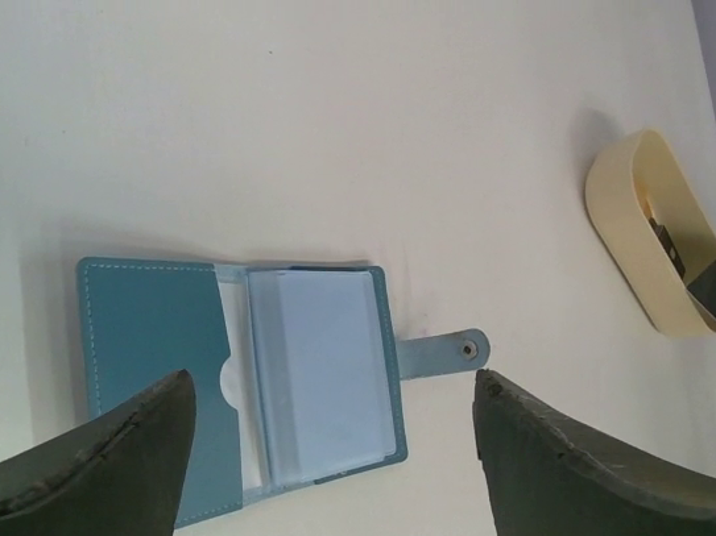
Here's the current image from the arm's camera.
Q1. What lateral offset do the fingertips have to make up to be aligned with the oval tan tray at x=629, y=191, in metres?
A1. 0.225 m right

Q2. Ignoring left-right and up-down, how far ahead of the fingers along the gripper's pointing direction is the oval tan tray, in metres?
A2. 0.268 m

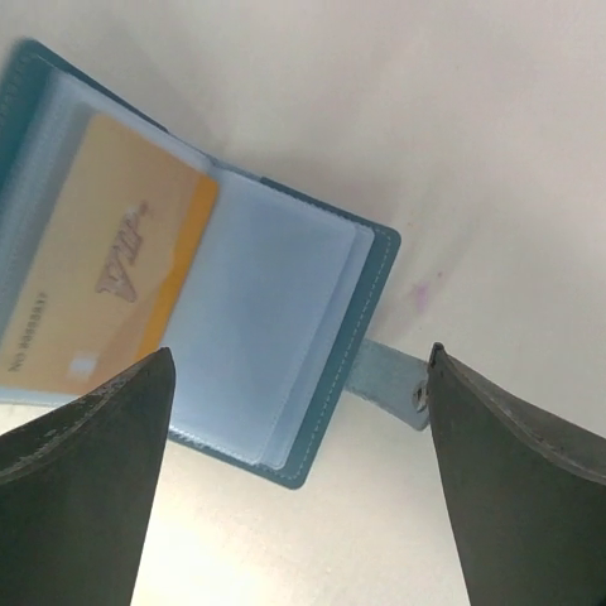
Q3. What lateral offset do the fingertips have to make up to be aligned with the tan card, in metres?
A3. 0.057 m left

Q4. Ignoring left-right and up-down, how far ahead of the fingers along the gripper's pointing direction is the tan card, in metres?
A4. 0.038 m

